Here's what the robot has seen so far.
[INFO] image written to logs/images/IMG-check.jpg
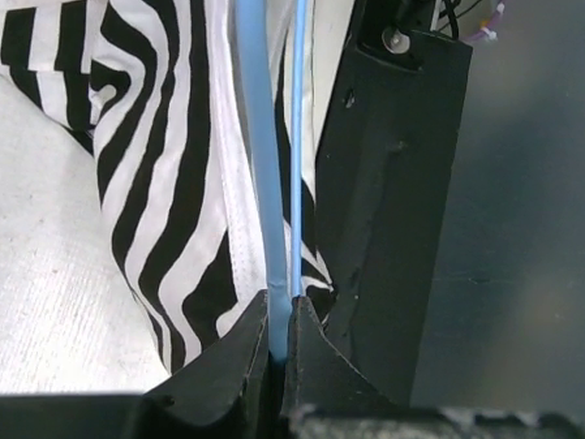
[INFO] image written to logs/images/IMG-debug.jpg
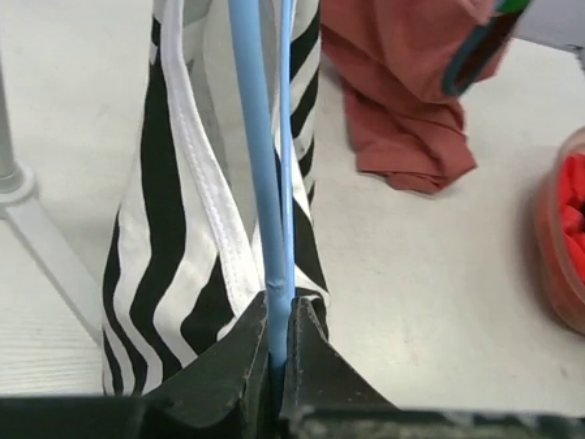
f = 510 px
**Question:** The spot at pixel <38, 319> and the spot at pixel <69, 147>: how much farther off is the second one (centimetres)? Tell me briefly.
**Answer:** Looks like 9.3 centimeters.

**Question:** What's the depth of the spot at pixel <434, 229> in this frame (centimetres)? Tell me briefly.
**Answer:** The spot at pixel <434, 229> sits about 69.1 centimeters away.

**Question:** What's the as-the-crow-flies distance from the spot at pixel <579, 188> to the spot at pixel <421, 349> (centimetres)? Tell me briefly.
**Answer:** I'd say 34.1 centimeters.

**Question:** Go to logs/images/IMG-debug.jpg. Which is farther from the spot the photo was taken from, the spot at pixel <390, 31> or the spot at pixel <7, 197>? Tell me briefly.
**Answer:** The spot at pixel <390, 31> lies farther out.

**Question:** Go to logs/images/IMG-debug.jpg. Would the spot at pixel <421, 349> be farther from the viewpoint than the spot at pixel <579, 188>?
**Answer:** No

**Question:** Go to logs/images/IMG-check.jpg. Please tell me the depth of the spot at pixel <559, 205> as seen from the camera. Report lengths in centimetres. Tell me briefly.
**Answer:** Approximately 53.0 centimeters.

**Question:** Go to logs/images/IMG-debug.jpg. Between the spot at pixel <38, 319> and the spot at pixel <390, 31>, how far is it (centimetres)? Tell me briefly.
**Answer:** Roughly 49.6 centimeters.

